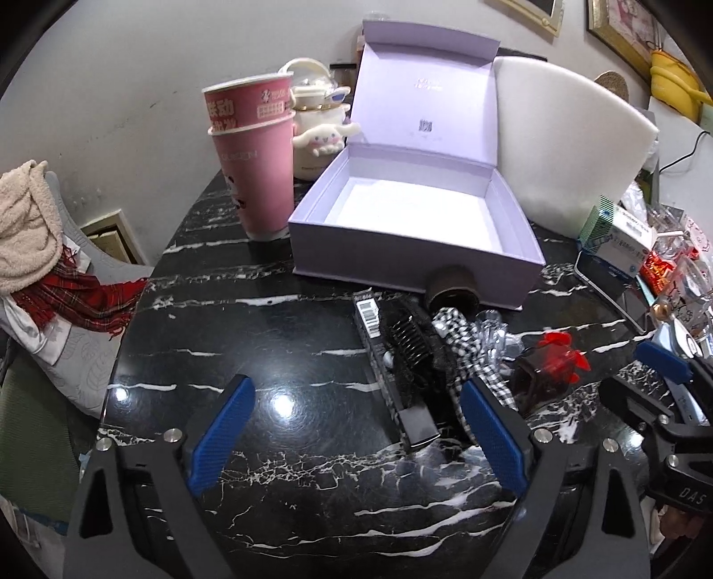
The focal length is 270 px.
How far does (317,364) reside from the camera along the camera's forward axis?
196 mm

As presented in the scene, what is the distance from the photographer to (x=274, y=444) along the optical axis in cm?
15.5

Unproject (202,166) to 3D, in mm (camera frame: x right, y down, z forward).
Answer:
(-385, -340, 553)

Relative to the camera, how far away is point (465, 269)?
0.685 feet

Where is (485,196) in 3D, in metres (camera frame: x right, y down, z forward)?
(0.198, -0.160, 0.361)

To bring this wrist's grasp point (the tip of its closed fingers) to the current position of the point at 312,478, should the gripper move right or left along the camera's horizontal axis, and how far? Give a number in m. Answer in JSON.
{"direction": "left", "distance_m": 0.026}

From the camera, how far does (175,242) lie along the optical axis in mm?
299

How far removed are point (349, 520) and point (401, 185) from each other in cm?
40.1

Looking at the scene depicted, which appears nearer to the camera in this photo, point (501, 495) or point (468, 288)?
point (501, 495)

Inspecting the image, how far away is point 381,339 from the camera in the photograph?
18.2cm

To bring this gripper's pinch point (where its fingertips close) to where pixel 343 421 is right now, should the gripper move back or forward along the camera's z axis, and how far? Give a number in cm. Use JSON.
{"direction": "forward", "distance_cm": 3.7}

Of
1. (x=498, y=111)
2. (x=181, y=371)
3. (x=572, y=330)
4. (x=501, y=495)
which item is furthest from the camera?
(x=498, y=111)

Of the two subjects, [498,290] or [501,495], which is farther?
[498,290]

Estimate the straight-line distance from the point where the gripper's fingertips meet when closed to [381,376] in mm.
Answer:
47

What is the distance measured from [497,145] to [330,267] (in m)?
0.317

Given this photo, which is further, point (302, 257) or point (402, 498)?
point (302, 257)

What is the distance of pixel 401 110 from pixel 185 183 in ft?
1.897

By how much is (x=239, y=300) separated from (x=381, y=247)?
13.4 centimetres

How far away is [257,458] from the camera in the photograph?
0.148 m

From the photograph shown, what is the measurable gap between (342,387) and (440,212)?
25.9cm

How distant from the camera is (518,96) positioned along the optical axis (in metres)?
0.264

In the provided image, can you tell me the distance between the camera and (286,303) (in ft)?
0.766

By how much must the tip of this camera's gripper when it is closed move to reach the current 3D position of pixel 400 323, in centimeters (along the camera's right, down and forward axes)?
(2.8, -2.1, 3.5)

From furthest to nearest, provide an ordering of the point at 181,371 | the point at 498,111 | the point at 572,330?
1. the point at 498,111
2. the point at 572,330
3. the point at 181,371

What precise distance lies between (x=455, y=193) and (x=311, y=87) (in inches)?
10.22

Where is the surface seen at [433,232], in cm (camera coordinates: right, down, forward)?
(9.0, -8.0, 30.1)

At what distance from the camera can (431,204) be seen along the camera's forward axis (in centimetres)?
34.3
